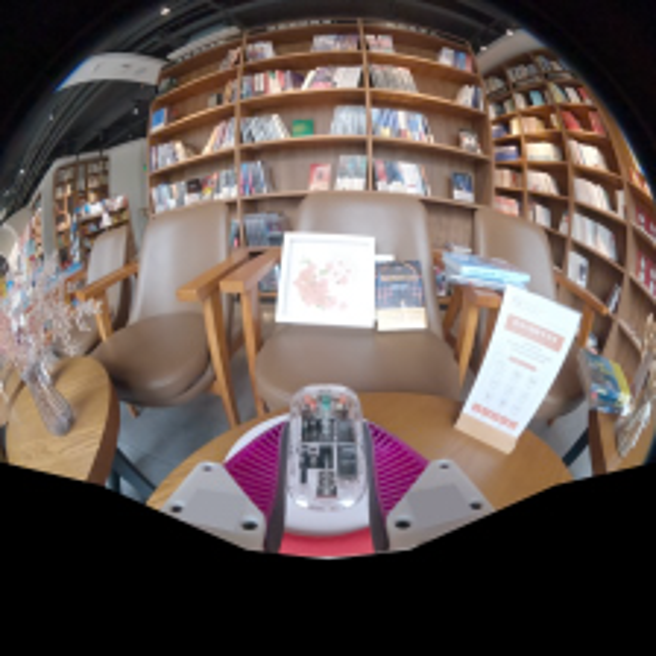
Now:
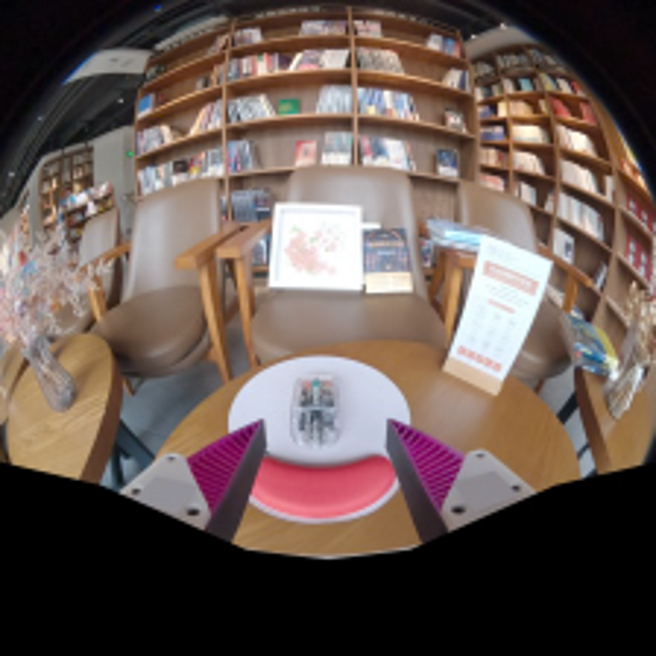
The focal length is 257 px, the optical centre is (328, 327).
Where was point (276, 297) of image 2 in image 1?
[284, 332]
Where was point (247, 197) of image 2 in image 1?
[260, 221]
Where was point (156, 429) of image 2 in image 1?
[159, 453]
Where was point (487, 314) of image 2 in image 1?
[506, 371]
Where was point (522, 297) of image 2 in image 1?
[545, 353]
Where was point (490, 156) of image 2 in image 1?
[504, 177]
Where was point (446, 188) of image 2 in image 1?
[461, 213]
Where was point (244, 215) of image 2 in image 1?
[257, 239]
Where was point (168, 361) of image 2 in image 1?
[170, 393]
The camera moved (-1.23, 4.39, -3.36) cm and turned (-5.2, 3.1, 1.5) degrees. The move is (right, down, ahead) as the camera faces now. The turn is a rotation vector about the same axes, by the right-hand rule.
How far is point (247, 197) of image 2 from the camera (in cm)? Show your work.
In image 1: (260, 221)
Lens distortion: too large to triangulate
Depth by eye: about 158.7 cm
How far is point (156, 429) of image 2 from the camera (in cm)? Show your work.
In image 1: (159, 453)
Lens distortion: too large to triangulate
Depth by eye: about 80.0 cm
